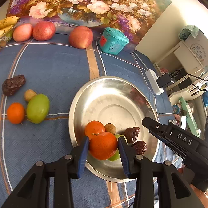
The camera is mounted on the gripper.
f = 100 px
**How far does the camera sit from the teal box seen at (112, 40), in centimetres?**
27.7

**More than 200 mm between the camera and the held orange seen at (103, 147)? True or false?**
false

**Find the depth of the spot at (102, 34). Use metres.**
0.296

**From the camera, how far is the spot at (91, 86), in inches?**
7.6

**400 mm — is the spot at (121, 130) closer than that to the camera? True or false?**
true

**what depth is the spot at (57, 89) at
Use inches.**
7.2

